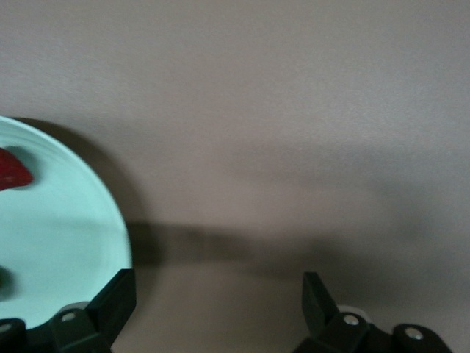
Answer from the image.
If the robot turned its wrist camera as little as possible so that the strawberry at (15, 176) ended up dead centre, would it turn right or left?
[a] right
[b] left
b
Relative to the strawberry at (15, 176), is a leftward gripper move in the camera view a move away from or toward it?
[a] away from
[b] toward
b
